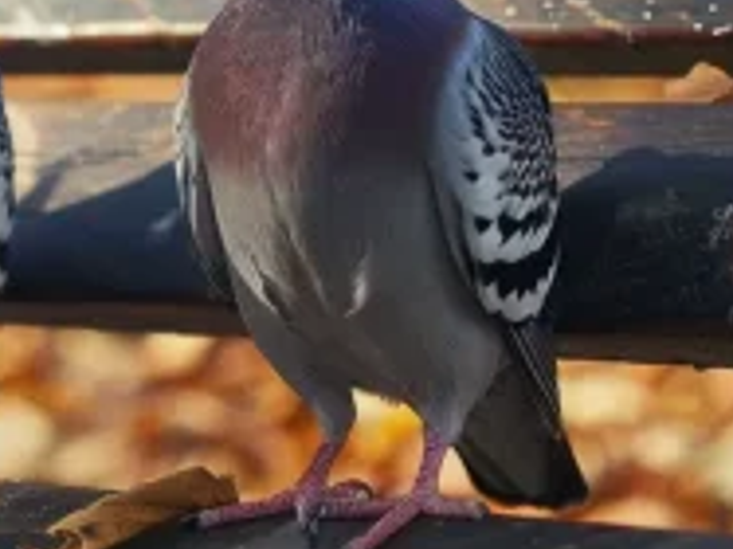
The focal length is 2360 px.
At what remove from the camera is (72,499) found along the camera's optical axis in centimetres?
229

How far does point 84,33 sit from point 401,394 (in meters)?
0.65

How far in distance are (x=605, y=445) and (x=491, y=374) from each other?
1761 millimetres

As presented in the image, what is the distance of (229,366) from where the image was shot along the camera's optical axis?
467 centimetres

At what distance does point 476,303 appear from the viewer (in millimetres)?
2223

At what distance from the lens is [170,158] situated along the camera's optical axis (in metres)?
2.58

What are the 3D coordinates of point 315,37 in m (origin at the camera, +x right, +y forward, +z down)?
(-0.05, 2.10, -0.21)

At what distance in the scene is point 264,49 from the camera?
2122 mm

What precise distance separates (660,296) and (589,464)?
1752mm

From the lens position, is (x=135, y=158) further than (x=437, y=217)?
Yes

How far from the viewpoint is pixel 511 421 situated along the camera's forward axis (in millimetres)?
2503

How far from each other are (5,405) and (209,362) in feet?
1.46

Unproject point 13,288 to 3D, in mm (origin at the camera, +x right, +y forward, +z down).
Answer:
(-395, 2629, 16)

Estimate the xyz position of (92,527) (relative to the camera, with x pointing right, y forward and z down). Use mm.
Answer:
(-243, 2095, 223)

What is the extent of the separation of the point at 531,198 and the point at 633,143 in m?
0.24

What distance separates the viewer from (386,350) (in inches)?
88.1

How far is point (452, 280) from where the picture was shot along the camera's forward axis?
86.5 inches

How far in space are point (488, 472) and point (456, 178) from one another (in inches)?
22.4

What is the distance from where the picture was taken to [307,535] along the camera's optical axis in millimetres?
2167
